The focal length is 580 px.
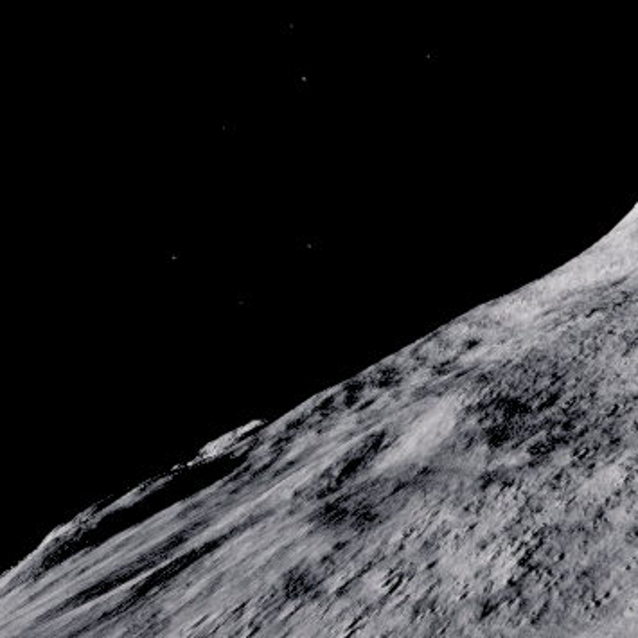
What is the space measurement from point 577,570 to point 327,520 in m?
29.0

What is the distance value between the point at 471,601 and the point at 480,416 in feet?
121

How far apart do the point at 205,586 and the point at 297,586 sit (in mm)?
14072

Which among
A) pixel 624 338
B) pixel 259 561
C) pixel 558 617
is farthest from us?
pixel 624 338

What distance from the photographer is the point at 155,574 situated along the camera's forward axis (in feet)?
190

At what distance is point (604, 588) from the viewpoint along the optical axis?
1308cm

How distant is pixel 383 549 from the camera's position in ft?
92.9

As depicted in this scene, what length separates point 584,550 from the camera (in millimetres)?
16285

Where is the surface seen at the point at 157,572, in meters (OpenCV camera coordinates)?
(-16.22, 25.30, 58.43)

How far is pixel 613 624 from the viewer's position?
11.1 m

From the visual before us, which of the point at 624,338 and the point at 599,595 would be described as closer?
the point at 599,595

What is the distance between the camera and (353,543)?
106 feet

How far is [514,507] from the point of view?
79.6ft

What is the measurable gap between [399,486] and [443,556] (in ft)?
65.4

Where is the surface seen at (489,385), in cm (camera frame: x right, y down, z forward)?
(1872, 727, 6396)

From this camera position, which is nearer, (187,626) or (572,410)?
(187,626)

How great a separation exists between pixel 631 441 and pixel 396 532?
1210 centimetres

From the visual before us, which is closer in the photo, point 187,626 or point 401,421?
point 187,626

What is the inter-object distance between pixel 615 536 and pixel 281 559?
25400 mm

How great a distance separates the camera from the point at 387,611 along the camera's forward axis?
64.6ft

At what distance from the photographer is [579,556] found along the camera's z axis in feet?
52.7

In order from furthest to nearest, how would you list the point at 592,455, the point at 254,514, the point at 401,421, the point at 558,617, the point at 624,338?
the point at 401,421 > the point at 254,514 > the point at 624,338 > the point at 592,455 > the point at 558,617

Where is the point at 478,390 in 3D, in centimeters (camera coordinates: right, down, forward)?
(1763, 791, 6432)
